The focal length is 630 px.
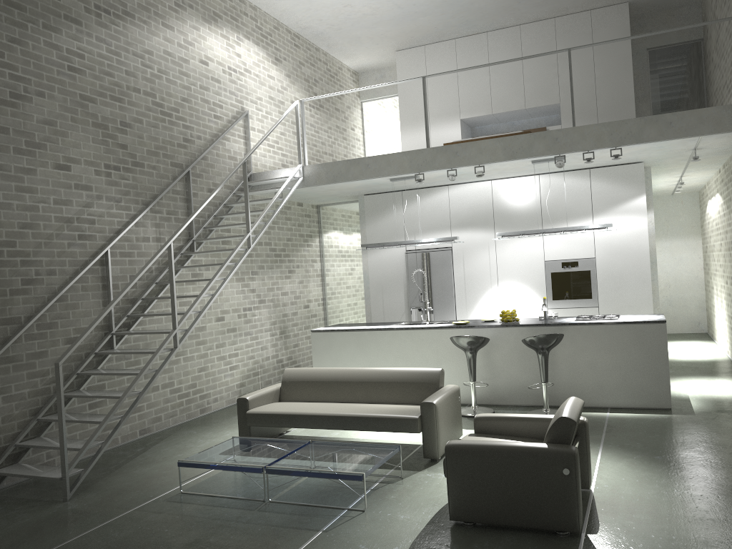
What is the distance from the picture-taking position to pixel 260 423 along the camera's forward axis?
243 inches

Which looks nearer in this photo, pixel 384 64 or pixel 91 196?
pixel 91 196

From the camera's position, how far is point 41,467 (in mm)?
5475

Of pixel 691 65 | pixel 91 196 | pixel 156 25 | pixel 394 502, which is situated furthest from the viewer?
pixel 691 65

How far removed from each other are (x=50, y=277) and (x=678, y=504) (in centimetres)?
574

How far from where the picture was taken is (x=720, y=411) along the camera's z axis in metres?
6.72

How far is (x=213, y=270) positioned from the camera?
28.0 ft

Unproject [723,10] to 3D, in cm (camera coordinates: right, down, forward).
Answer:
(480, -354, 851)

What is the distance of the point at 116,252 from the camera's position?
275 inches

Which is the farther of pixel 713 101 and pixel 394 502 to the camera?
pixel 713 101

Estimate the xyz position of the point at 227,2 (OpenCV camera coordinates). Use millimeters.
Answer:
(-2012, -3957, 9221)

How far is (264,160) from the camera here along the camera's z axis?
990cm

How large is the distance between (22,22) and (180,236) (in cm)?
288

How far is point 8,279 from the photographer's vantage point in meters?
5.77

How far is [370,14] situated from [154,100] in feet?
14.7

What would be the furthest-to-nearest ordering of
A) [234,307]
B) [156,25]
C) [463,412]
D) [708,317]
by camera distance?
[708,317] > [234,307] > [156,25] > [463,412]

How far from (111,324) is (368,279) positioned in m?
4.55

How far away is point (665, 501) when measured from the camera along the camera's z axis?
4.34 m

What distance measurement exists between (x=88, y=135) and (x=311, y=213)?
4.91 m

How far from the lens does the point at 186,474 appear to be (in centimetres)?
567

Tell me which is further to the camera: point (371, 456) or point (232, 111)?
point (232, 111)

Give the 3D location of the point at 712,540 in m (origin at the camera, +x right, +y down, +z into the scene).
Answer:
(2.02, 1.56, 3.70)

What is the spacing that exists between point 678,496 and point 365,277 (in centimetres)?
653
